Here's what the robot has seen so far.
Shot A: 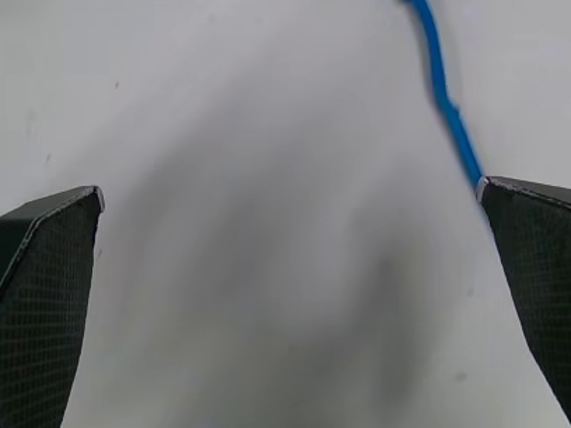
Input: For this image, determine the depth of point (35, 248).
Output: around 6.9 centimeters
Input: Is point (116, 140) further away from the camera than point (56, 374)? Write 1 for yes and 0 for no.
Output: 1
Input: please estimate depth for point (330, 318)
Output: around 16.1 centimeters
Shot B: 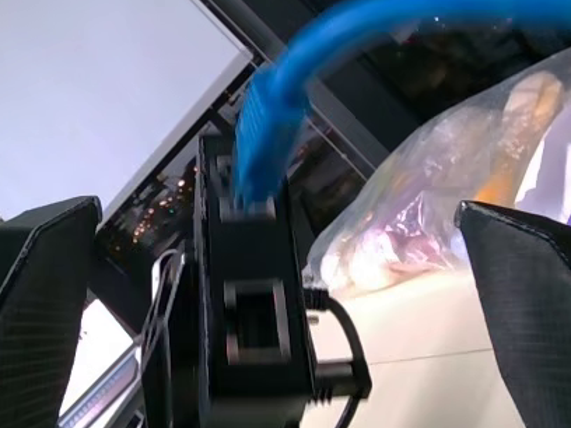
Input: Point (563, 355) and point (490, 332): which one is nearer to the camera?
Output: point (563, 355)
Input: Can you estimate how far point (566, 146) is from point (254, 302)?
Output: around 30.7 centimeters
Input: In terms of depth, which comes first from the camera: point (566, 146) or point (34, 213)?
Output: point (34, 213)
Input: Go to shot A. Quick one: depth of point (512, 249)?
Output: around 9.5 centimeters
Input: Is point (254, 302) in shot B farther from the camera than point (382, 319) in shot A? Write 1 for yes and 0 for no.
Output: 0
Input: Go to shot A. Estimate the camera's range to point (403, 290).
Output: around 16.6 centimeters
